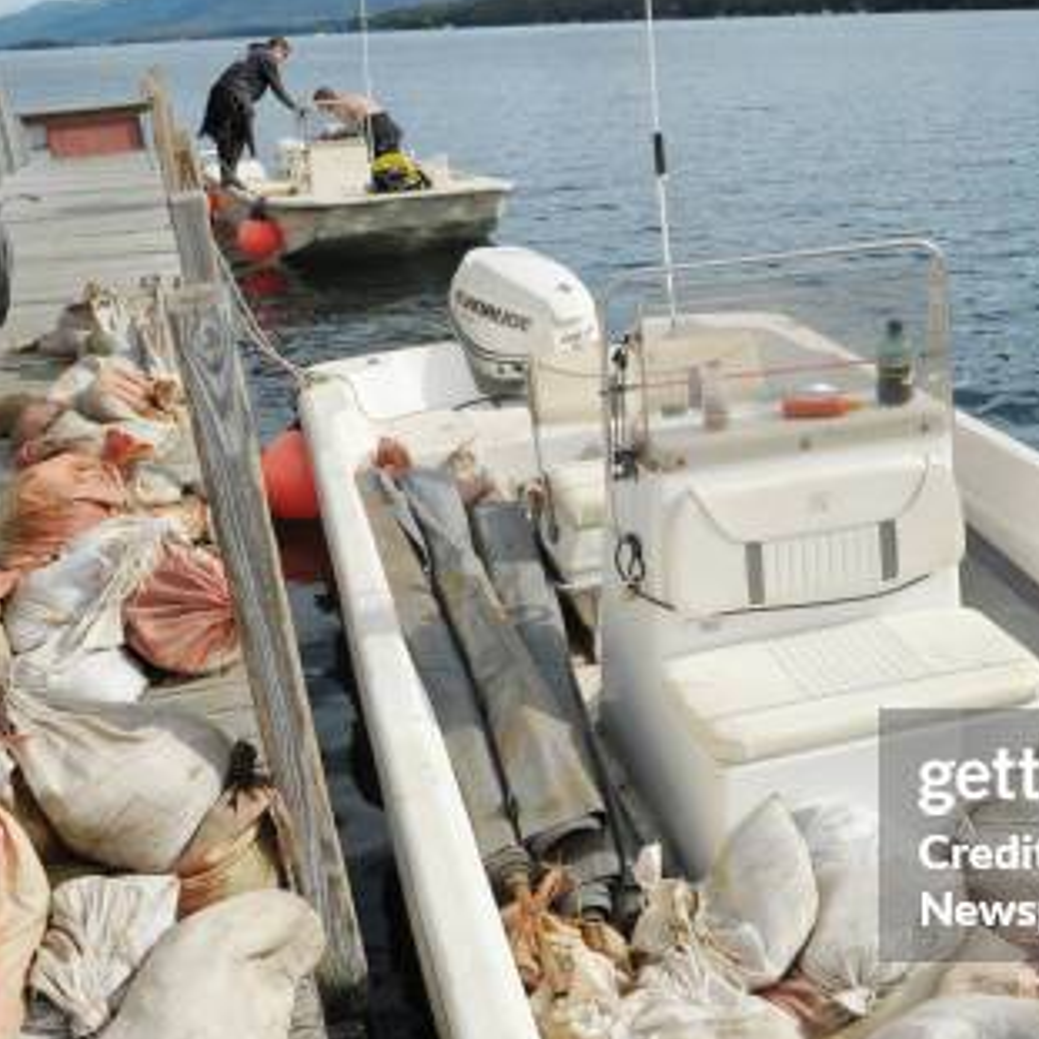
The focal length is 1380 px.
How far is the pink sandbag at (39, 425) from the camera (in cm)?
711.7
